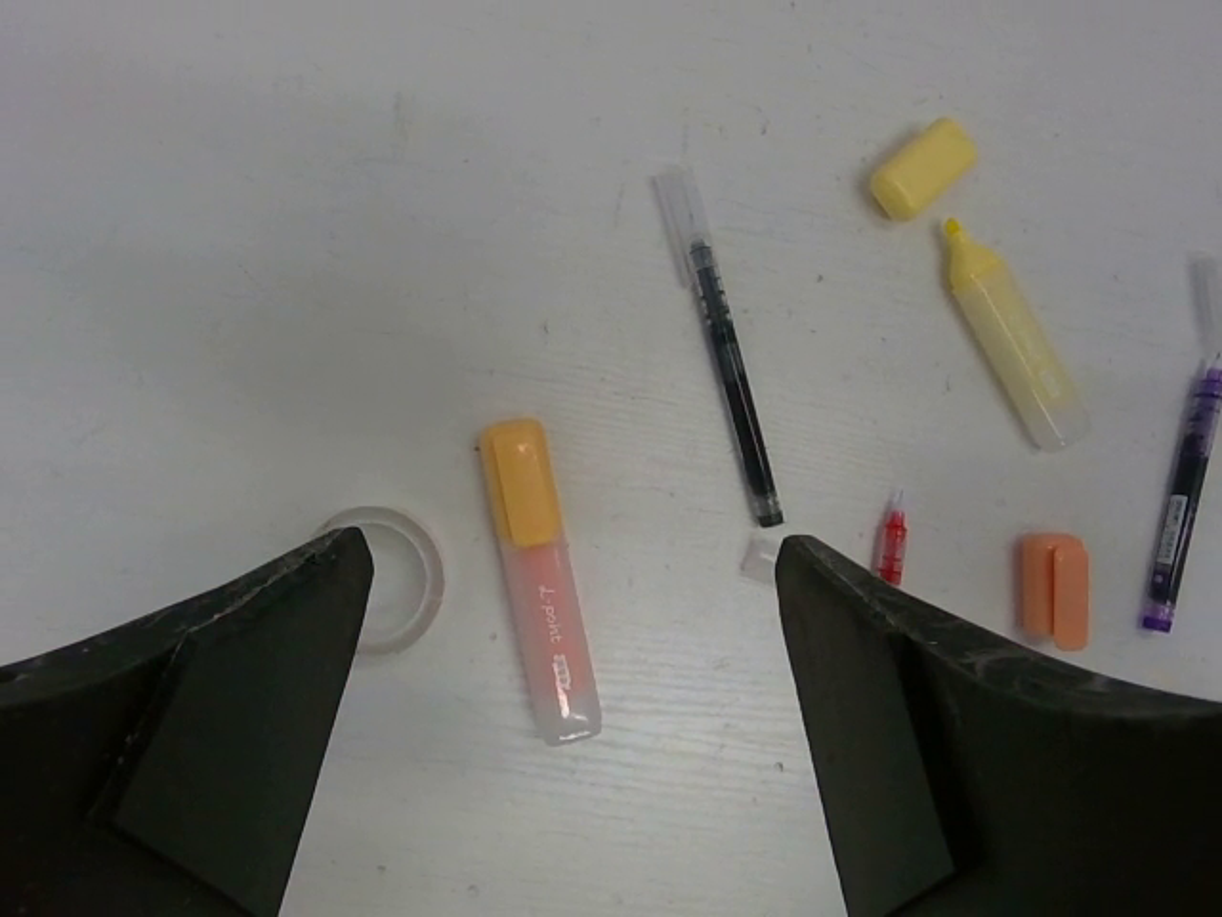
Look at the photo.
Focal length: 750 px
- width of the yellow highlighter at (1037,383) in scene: 0.023 meters
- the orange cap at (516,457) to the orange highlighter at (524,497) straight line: 0.014 meters
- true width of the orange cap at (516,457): 0.023 meters
